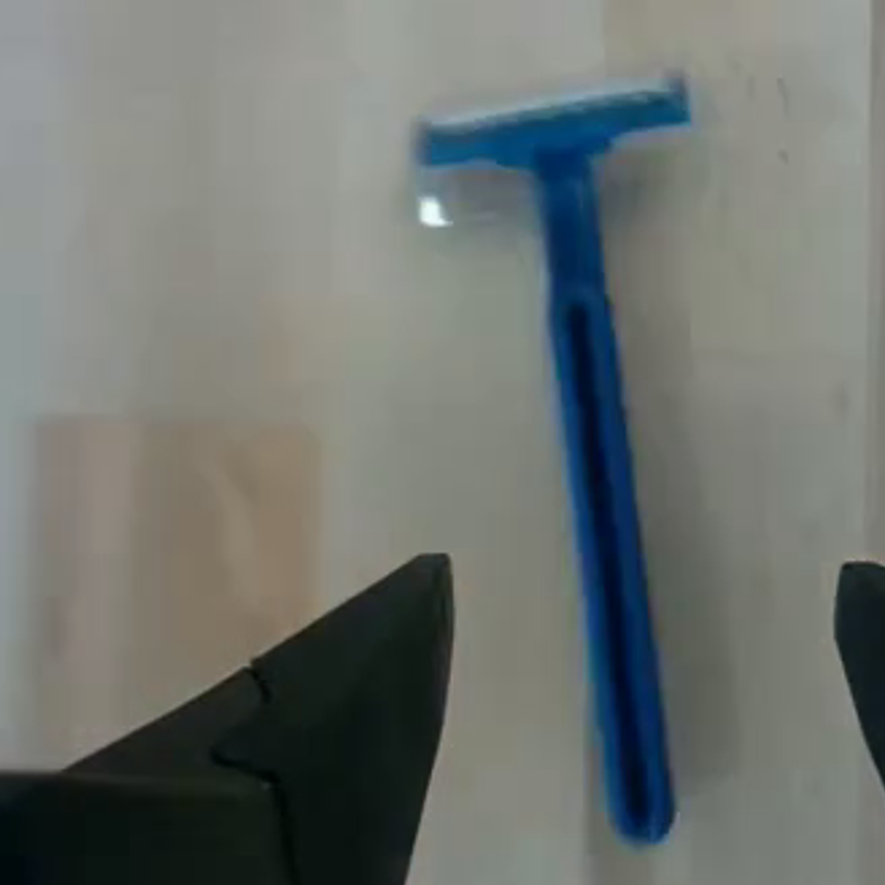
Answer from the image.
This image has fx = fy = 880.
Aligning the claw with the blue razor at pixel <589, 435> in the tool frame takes 7 millimetres to the left and 9 millimetres up.
